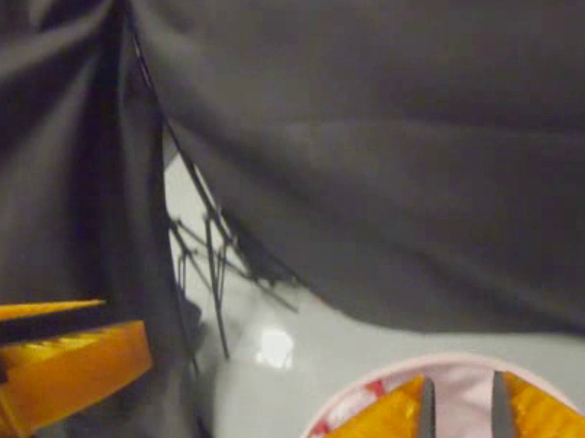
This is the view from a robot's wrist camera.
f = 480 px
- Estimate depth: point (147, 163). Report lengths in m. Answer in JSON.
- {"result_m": 0.89}
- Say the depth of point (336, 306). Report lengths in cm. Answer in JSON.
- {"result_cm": 114}
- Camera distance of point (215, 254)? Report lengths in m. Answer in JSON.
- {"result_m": 1.15}
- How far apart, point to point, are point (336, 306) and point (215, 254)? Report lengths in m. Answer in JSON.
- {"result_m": 0.33}
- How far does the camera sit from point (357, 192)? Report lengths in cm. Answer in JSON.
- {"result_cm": 80}
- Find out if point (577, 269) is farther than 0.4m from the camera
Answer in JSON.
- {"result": true}
